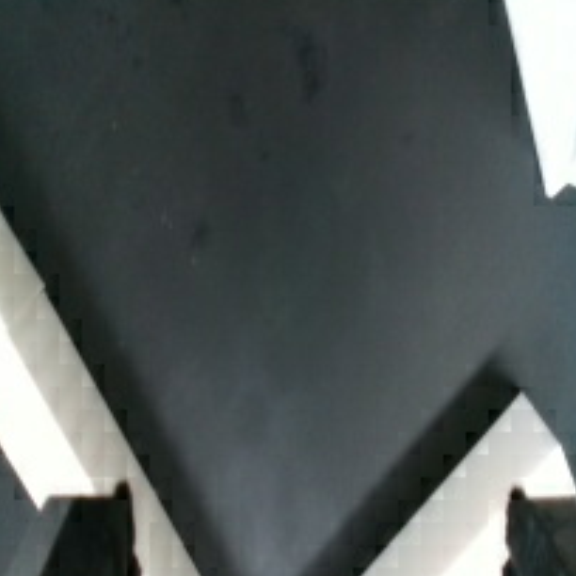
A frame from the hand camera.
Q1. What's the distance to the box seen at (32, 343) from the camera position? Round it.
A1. 18 centimeters

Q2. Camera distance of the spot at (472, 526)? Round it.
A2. 19 centimeters

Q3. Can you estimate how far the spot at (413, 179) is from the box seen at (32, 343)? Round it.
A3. 16 centimeters

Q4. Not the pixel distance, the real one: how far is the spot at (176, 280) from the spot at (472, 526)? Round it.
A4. 14 centimeters

